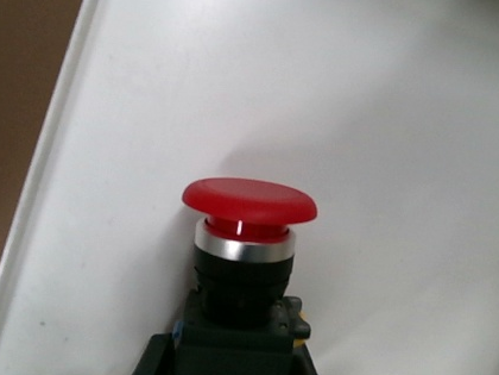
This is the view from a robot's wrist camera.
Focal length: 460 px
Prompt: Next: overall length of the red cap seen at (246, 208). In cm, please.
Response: approximately 3.5 cm

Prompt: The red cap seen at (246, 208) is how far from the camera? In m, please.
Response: approximately 0.117 m

